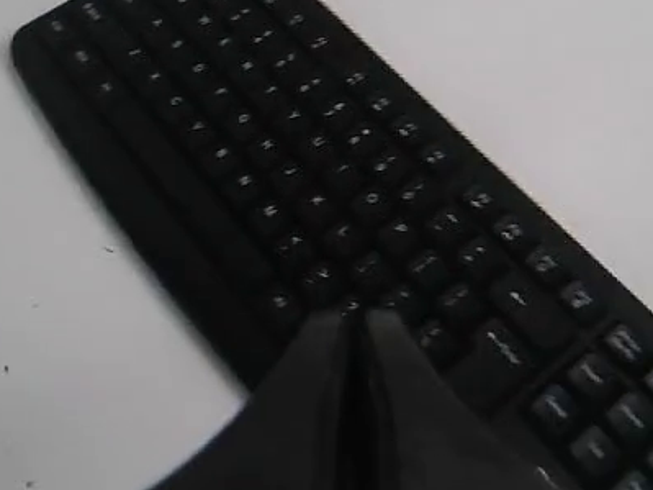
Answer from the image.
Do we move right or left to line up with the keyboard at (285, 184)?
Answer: Compared with the jaws, the keyboard is off to the left.
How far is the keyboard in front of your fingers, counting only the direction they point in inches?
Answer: To be level with the keyboard, the gripper must still advance 9 in.
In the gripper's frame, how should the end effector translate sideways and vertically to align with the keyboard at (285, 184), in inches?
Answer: Aligning the claw with the keyboard at (285, 184) in the gripper's own frame takes 1 in left and 2 in down.
